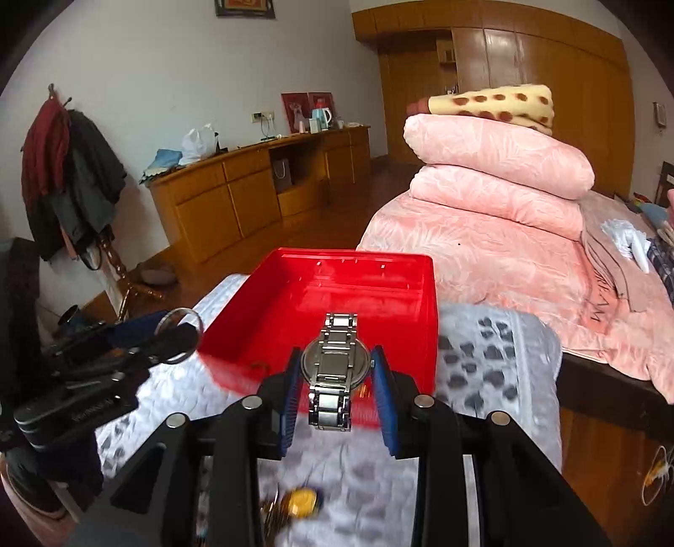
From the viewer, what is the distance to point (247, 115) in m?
1.789

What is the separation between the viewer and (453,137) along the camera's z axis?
2.102 ft

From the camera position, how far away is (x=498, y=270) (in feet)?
1.863

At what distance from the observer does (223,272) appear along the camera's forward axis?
1460mm

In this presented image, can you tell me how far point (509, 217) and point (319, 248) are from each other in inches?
44.23

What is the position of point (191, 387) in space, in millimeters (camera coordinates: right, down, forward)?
(-192, 133, 285)

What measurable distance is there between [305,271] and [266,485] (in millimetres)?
323

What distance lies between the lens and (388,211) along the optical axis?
803 millimetres

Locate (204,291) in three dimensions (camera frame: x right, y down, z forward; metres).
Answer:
(-0.753, 0.028, 1.338)

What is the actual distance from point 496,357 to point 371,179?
9.432ft

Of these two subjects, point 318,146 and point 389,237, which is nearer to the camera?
point 389,237

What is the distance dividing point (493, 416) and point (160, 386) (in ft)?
1.263

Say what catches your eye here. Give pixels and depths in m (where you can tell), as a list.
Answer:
- steel watch [335, 370]: 0.104 m
- bangle [179, 335]
- yellow pendant [301, 503]: 0.167 m

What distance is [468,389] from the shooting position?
246mm

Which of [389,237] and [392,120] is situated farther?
[392,120]

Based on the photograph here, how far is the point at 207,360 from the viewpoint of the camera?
0.794ft

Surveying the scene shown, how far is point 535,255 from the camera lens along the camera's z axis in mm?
546

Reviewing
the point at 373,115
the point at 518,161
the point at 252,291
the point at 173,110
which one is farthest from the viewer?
the point at 373,115
